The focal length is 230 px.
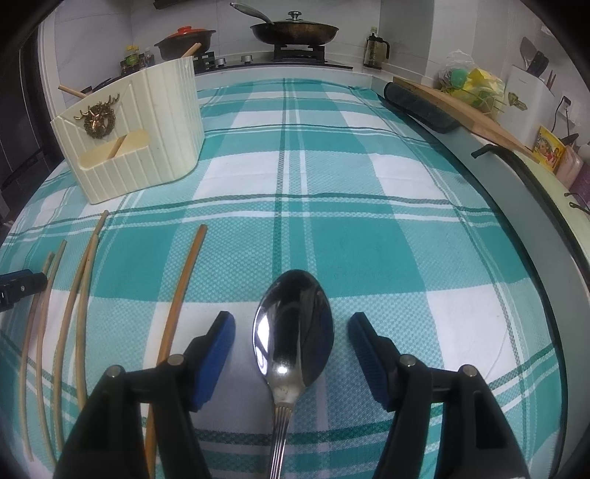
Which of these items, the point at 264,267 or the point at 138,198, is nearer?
the point at 264,267

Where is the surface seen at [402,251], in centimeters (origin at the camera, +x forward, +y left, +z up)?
(15.0, -8.0, 0.3)

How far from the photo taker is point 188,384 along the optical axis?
2.54 inches

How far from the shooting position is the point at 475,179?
0.223 m

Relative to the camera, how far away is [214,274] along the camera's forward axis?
13.8cm

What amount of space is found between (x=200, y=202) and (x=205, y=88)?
0.517m

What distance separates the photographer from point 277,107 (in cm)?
33.9

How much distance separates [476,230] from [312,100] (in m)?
0.383

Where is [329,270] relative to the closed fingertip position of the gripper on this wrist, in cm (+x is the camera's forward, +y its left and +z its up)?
(1.1, -2.3, 2.7)

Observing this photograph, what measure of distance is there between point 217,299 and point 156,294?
44mm

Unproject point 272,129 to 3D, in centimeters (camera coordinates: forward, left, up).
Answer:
(27.1, 2.5, 16.8)

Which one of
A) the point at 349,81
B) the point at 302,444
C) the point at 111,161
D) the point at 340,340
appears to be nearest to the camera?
the point at 302,444

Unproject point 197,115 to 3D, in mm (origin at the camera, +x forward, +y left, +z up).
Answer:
(216, 112, 167)

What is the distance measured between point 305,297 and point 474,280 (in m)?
0.141

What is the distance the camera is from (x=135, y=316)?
11.7cm

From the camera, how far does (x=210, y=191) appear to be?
18.9 centimetres

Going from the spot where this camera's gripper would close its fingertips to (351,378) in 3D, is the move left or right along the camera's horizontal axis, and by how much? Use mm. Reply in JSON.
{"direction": "right", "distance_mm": 30}

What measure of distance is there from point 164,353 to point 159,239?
0.090m

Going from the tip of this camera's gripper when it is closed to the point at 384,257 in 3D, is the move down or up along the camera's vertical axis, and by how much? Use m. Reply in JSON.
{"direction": "up", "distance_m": 0.035}

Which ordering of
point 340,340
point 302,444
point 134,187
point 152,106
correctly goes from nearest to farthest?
point 302,444 → point 340,340 → point 152,106 → point 134,187

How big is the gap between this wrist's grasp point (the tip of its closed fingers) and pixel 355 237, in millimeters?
72

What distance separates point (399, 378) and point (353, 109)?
0.432 m

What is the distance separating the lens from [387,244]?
154 millimetres

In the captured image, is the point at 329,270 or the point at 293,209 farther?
the point at 293,209

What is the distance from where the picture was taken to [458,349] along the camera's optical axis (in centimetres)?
10.4

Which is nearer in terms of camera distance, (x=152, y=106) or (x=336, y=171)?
(x=152, y=106)

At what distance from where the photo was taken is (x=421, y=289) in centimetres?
13.1
